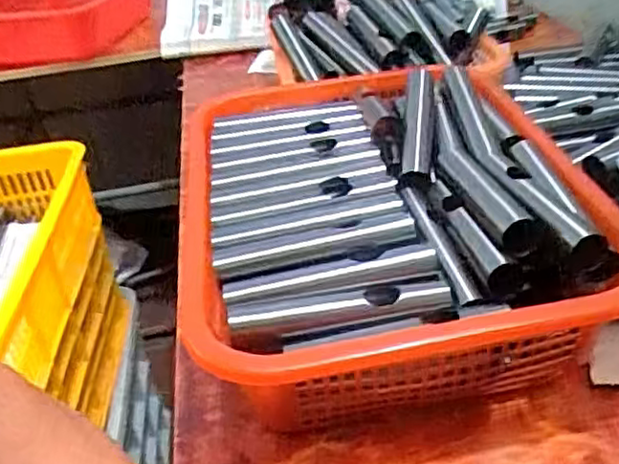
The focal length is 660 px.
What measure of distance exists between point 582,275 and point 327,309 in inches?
6.38

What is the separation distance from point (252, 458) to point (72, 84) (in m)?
0.989

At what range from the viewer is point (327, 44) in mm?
754

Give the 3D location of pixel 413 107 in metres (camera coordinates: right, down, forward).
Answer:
(0.098, -0.117, 0.615)

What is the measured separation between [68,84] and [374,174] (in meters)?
0.909

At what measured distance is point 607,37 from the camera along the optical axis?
0.841 metres

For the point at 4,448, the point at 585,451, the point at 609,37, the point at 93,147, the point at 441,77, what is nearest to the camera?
the point at 4,448

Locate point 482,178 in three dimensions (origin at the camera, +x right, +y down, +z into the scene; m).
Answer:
(0.130, -0.040, 0.492)

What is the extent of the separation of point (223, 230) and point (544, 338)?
23.4 cm

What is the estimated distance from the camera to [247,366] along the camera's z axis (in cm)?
37.2

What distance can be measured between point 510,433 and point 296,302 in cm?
16.4

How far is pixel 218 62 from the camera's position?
1032 mm

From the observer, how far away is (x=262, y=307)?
425 mm

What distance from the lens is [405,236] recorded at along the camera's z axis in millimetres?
455

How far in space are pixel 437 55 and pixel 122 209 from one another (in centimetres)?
123.8

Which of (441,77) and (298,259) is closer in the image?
(298,259)

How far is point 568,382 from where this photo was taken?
1.490 feet

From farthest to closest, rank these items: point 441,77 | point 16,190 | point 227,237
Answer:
point 16,190
point 441,77
point 227,237

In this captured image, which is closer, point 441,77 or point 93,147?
point 441,77

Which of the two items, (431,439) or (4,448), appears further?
(431,439)

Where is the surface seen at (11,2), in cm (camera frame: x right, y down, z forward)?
(-46.5, -35.9, 103.9)

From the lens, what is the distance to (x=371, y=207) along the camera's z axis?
0.489m

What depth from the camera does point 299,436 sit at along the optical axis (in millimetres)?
449
